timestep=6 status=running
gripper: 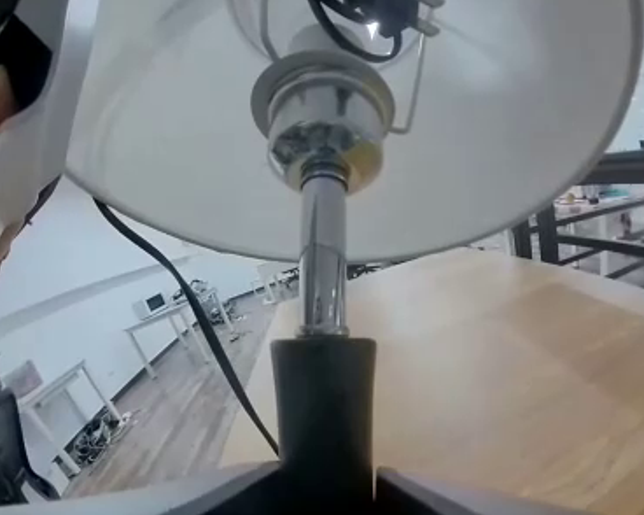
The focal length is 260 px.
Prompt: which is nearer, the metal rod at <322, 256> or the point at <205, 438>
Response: metal rod at <322, 256>

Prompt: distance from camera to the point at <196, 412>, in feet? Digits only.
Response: 5.7

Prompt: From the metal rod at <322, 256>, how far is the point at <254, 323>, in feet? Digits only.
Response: 12.6

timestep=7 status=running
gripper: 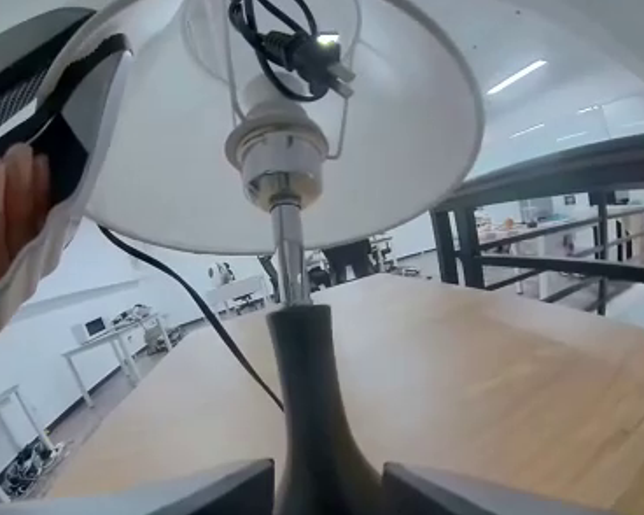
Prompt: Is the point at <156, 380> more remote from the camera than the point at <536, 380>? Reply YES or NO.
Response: YES

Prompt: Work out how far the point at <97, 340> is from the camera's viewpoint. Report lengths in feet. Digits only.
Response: 7.4

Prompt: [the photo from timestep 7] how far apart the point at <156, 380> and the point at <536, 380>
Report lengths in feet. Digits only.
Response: 2.1

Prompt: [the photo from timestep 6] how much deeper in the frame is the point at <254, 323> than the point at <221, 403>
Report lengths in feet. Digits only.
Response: 6.2

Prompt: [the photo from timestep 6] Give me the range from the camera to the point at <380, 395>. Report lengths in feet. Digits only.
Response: 1.0

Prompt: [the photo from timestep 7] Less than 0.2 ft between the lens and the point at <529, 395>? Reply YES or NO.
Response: NO

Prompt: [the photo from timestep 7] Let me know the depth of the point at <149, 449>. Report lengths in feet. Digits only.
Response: 0.8

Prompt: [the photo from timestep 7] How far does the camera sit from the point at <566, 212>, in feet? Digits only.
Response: 5.1

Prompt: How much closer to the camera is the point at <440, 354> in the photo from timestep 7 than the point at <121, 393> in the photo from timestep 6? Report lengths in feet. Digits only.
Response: 7.2

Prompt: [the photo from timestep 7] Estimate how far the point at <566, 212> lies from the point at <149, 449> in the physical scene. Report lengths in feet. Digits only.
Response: 8.1

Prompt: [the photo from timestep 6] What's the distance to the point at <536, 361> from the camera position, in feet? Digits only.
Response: 0.9

